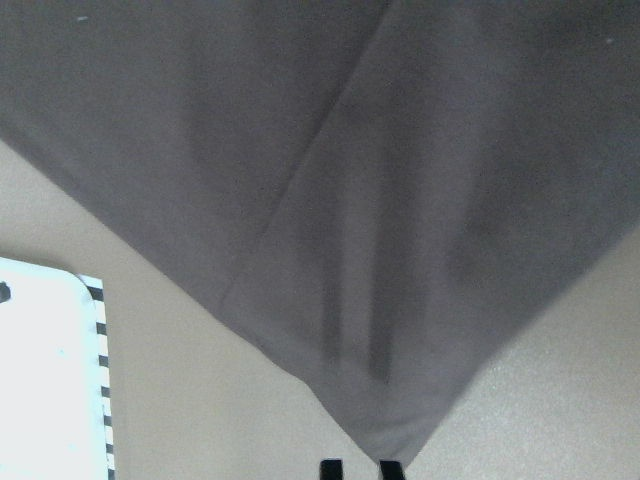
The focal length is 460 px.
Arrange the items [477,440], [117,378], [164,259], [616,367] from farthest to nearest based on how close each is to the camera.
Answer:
[117,378] > [164,259] > [477,440] > [616,367]

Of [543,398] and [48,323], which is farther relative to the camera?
[48,323]

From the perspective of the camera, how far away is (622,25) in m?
0.155

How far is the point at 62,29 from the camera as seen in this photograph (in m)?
0.207

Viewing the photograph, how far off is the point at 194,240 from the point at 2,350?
15.1cm

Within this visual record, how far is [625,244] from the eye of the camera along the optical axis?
0.569 feet

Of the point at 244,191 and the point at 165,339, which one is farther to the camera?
the point at 165,339

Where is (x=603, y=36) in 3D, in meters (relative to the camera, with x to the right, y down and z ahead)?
(0.096, -0.069, 0.157)

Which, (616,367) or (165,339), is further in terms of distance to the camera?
(165,339)

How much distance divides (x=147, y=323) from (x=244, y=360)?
0.055m

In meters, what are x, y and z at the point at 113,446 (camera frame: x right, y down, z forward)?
(-0.122, 0.122, 0.271)

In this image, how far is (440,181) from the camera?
184mm

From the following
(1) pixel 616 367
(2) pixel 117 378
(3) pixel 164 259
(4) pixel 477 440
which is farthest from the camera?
(2) pixel 117 378

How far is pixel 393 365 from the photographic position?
21.1 cm

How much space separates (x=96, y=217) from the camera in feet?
0.762

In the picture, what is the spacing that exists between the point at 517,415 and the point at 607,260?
0.078 m

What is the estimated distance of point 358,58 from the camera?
0.181m

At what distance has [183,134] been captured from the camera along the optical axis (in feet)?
0.675

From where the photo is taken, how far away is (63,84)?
0.707ft

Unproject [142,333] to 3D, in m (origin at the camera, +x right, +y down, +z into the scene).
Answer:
(-0.094, 0.050, 0.242)

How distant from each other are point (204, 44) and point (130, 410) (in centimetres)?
19.8

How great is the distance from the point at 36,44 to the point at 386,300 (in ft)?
0.653
